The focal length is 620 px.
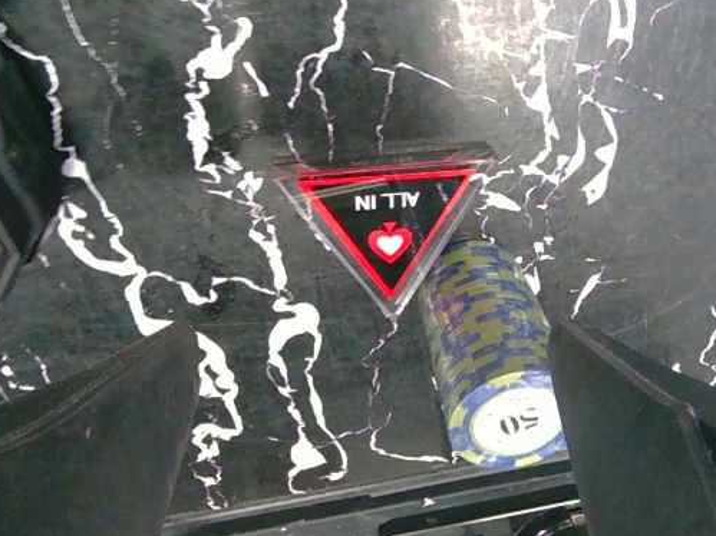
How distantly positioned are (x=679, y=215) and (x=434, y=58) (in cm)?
11.0

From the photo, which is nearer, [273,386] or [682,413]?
[682,413]

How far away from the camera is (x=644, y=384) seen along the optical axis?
95 millimetres

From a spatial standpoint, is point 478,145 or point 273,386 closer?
point 478,145

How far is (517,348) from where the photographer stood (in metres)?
0.17

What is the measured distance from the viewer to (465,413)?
17.3cm

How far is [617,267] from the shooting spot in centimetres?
23.0

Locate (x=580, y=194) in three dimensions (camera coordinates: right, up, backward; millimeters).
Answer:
(77, 26, -211)

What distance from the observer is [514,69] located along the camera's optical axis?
18.4 centimetres

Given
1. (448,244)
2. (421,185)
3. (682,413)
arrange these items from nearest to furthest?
(682,413) < (421,185) < (448,244)

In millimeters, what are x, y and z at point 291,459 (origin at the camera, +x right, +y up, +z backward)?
(-29, -84, -279)

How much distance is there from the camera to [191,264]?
0.710 feet

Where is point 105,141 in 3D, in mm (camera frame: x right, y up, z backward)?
(-76, 38, -189)

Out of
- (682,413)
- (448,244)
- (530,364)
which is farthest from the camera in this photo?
(448,244)

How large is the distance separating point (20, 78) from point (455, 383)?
0.493ft

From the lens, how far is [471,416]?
0.17m

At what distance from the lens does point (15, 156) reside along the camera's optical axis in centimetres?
15.8

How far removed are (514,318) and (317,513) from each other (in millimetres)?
176

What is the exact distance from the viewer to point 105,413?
0.10 meters

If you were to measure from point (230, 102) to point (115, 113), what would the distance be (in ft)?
0.11

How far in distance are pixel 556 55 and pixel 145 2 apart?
11.8 centimetres

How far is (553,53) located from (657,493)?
135 mm
